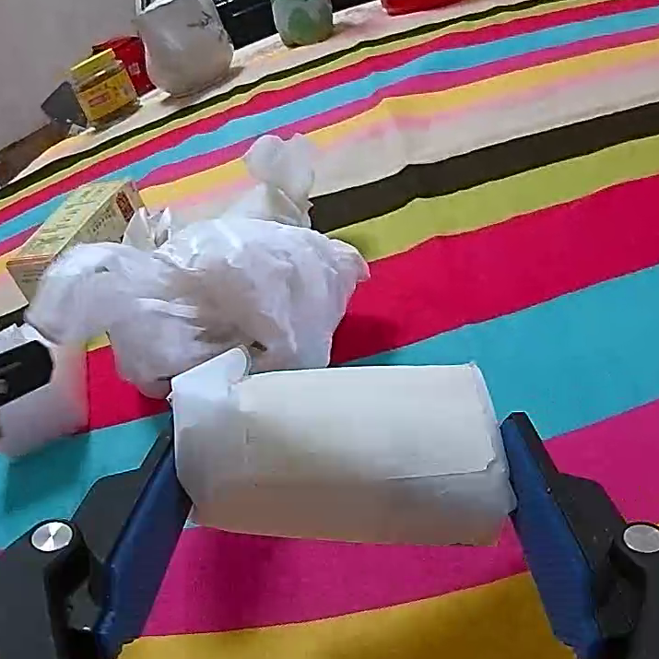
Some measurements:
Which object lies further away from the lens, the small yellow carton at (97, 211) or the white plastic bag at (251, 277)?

small yellow carton

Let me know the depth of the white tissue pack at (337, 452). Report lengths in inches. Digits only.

4.1

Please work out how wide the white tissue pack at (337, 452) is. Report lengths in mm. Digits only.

36

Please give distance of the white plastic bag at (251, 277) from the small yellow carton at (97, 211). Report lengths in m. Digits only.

0.196

